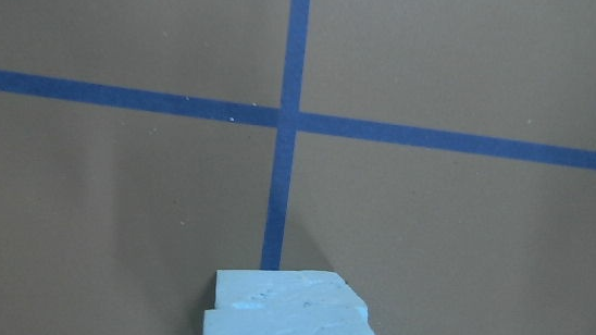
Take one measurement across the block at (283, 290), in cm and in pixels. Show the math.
Physical span ≈ 6.4 cm
Edges: (217, 285), (359, 297)
Apparent span = √((359 − 217)² + (297 − 285)²) = 143 px
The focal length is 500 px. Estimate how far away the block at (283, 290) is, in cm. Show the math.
Depth = focal length × physical span ÷ apparent span = 500 × 6.4 ÷ 143 = 22.4 cm
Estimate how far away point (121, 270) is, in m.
0.250
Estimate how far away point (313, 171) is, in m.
0.261
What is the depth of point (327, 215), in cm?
26.2
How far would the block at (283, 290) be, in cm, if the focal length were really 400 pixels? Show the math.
Depth = focal length × physical span ÷ apparent span = 400 × 6.4 ÷ 143 = 17.9 cm
